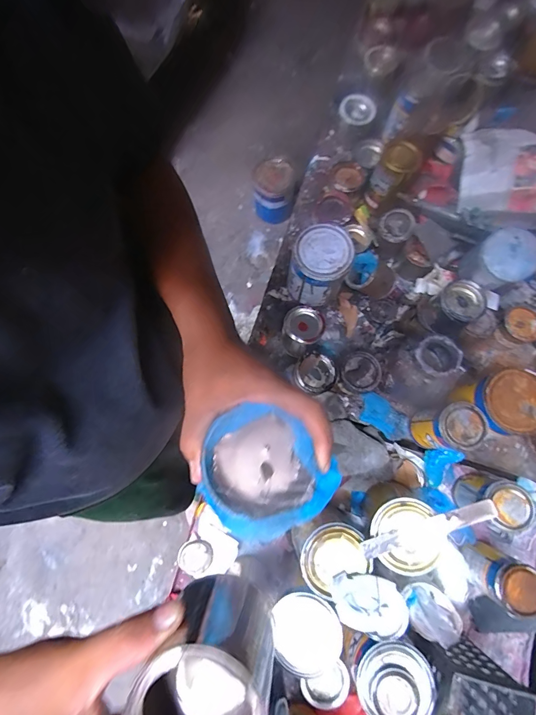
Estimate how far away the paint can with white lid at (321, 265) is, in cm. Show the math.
Edge pixels: (320, 223), (320, 306)
Physical size ~ 15.5 cm
Apparent size = 306 - 223 = 83 px
Focal length ~ 360 px
Depth = focal length * physical size / apparent size = 360 * 15.5 / 83 = 67.2 cm
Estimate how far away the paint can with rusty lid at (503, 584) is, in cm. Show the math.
Edge pixels: (461, 551), (535, 589)
Physical size ~ 13.2 cm
Apparent size = sqrt((535 - 461)**2 + (589 - 551)**2) = 83 px
Depth = focal length * physical size / apparent size = 360 * 13.2 / 83 = 57.3 cm
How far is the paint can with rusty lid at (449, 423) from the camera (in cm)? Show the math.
Edge pixels: (415, 443), (482, 413)
Physical size ~ 12.4 cm
Apparent size = sqrt((482 - 415)**2 + (443 - 413)**2) = 73 px
Depth = focal length * physical size / apparent size = 360 * 12.4 / 73 = 61.2 cm
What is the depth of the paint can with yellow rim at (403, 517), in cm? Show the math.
Edge pixels: (396, 484), (396, 581)
Physical size ~ 15.8 cm
Apparent size = 581 - 484 = 97 px
Depth = focal length * physical size / apparent size = 360 * 15.8 / 97 = 58.6 cm
